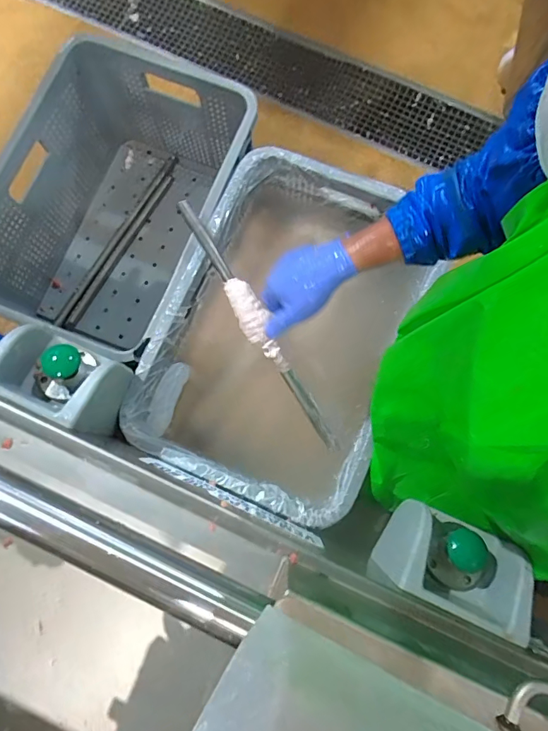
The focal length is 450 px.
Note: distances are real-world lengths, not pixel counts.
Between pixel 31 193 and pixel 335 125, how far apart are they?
48.76 inches

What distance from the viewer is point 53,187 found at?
2.914 ft

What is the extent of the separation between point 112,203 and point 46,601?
0.82 metres

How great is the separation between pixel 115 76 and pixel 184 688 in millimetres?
992

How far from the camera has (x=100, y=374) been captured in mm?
582

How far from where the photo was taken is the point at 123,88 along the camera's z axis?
0.89 m

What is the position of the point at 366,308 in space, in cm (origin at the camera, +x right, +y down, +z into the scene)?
(16.0, -9.9, 77.9)

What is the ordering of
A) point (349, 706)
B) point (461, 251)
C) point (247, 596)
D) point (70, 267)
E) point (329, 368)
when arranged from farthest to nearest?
point (70, 267)
point (329, 368)
point (461, 251)
point (247, 596)
point (349, 706)

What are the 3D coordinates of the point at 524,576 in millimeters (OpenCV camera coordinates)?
(292, 246, 524)

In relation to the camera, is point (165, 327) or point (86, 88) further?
point (86, 88)

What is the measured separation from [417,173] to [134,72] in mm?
1150

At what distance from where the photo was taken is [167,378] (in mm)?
742

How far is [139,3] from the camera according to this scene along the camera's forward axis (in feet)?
5.90

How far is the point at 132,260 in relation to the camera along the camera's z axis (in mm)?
988

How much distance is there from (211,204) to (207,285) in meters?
0.13

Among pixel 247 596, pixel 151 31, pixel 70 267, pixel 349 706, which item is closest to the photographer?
pixel 349 706

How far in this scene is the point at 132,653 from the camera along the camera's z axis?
47.8 cm

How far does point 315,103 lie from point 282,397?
1383 mm

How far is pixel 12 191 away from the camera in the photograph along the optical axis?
0.80 m

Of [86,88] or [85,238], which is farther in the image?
[85,238]

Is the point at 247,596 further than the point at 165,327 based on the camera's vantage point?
No

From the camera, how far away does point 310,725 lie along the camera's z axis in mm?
246

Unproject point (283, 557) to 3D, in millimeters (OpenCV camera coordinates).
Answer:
(10, 209, 491)
